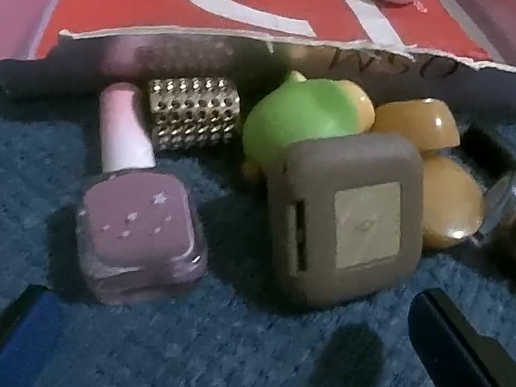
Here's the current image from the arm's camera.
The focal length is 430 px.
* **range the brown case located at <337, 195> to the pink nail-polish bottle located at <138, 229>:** 2 inches
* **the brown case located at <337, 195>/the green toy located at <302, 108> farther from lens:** the green toy
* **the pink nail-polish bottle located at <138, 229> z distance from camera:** 4 inches
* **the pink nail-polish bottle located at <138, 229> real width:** 1 inch
